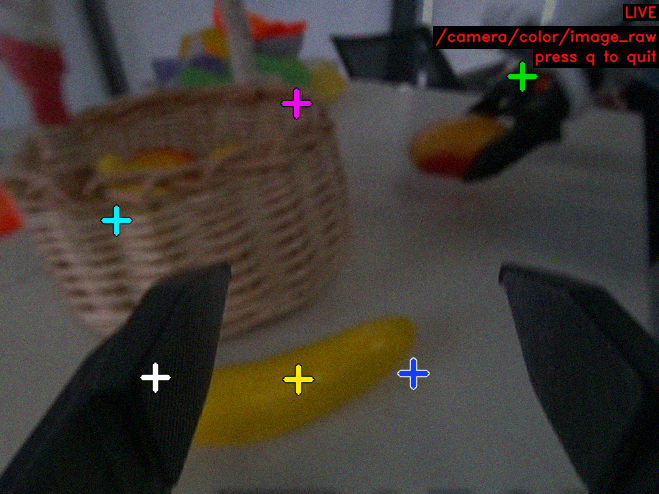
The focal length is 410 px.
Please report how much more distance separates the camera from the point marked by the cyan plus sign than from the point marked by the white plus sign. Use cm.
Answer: The point marked by the cyan plus sign is farther by 11.8 cm.
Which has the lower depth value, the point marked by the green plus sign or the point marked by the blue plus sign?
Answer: Looks like the point marked by the blue plus sign.
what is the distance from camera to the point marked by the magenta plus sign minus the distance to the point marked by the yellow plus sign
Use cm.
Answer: It's 12.1 cm deeper.
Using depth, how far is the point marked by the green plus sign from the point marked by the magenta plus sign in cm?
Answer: It's about 18.5 cm.
